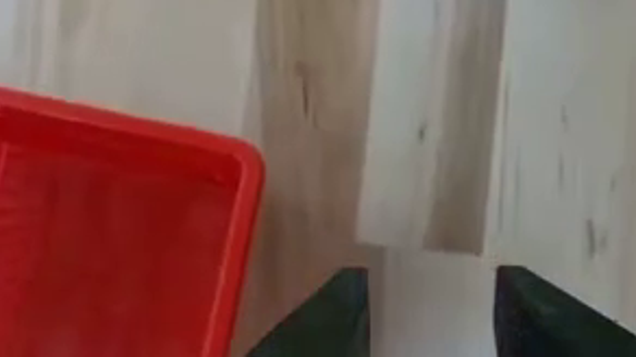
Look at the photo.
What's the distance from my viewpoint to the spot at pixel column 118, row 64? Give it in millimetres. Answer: 259 millimetres
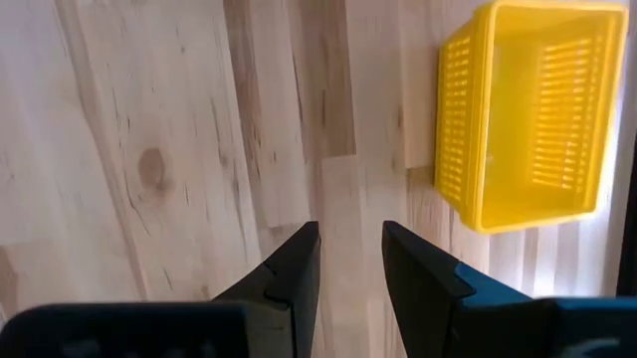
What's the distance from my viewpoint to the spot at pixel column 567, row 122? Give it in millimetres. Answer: 260 millimetres
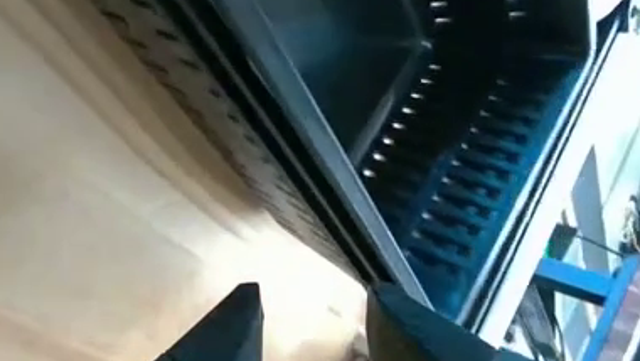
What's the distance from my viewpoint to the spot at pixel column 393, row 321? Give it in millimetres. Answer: 89 millimetres
